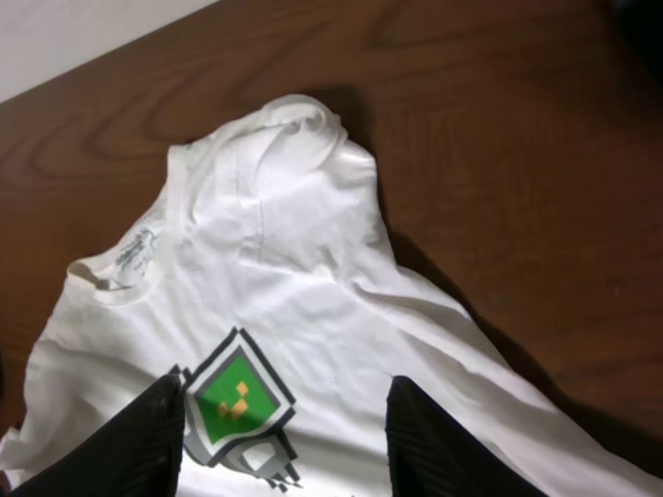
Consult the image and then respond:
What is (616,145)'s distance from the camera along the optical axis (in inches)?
10.44

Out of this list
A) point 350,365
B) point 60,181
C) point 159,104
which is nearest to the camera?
point 350,365

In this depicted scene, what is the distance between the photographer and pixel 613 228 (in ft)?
0.86

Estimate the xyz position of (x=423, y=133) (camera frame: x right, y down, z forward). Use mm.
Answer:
(62, -79, 313)

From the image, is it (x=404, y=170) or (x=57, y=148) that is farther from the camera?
(x=57, y=148)

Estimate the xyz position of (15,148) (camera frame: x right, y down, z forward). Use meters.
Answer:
(-0.405, -0.129, 0.533)

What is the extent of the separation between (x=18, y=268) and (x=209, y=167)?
321 mm

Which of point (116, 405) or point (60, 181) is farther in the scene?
point (60, 181)

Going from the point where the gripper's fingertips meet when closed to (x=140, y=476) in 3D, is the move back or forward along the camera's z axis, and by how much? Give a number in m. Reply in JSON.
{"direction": "back", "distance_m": 0.027}

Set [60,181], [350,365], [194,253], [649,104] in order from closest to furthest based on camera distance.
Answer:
1. [649,104]
2. [350,365]
3. [194,253]
4. [60,181]

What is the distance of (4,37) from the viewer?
429 mm

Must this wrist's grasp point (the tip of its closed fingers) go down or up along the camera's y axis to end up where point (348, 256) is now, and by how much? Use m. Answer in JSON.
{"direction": "up", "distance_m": 0.029}

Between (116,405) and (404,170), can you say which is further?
(116,405)

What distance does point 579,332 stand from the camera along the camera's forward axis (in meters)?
0.26

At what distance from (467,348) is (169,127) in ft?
1.08

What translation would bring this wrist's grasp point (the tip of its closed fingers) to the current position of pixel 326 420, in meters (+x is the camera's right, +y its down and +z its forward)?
(0.006, 0.086, 0.221)

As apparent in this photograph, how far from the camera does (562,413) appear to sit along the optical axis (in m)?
0.25

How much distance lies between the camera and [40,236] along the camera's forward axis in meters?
0.49

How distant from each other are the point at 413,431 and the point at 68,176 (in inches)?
20.53

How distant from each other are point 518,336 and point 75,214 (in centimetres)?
44.3

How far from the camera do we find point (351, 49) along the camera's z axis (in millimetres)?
343

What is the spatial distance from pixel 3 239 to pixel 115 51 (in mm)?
276

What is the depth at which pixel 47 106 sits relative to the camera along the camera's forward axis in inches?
20.18

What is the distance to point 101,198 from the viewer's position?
45.0 cm

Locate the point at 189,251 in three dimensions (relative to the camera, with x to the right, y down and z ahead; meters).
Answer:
(-0.126, 0.003, 0.387)

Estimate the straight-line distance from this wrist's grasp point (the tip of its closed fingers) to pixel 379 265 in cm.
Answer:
21.4

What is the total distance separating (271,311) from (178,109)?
0.716 feet
